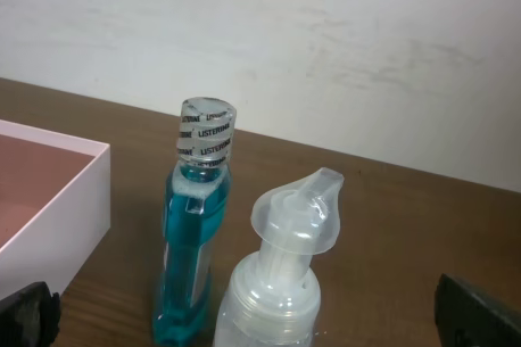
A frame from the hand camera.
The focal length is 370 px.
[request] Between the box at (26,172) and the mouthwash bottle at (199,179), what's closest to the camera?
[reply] the mouthwash bottle
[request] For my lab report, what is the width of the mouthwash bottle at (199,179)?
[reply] 3.3 centimeters
